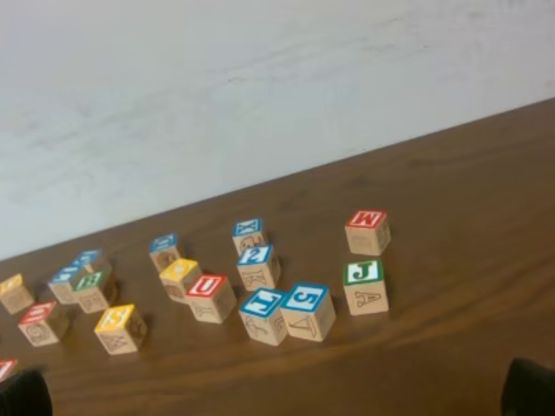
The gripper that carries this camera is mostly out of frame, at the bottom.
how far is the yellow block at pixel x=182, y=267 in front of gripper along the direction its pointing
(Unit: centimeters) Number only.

30.9

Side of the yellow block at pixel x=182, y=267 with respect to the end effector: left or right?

left

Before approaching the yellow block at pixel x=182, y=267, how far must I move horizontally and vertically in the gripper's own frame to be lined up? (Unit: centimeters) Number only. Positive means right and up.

-8.5, -12.6

